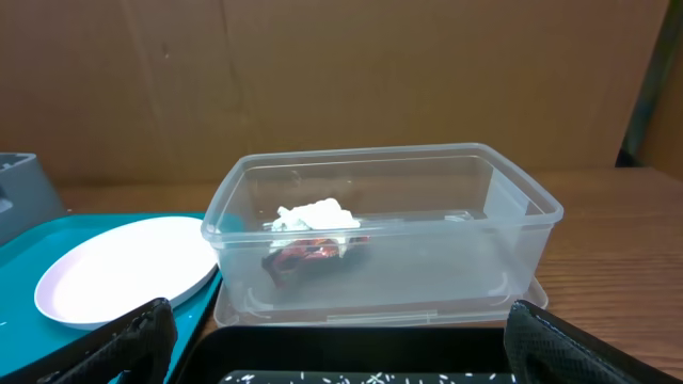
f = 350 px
Q1. Please estimate how far the dish located at <117, 271> lies from the tub located at <512, 245>. [inches] Just the number.
A1. 16.5

Q2. Is the separation between the spot at pixel <518, 360> and the camera under 1.6 inches?
A2. Nope

Q3. Is it the tub located at <512, 245> or the dish located at <117, 271> that's farther from the camera?
A3. dish

Q4. How much farther from the camera is the spot at pixel <584, 145> than the spot at pixel <279, 362>, in inches? Just the number.
A4. 13.0

Q5. Okay, the spot at pixel <206, 265> versus the spot at pixel <632, 101>: which one's closer to the camera?
A5. spot at pixel <206, 265>

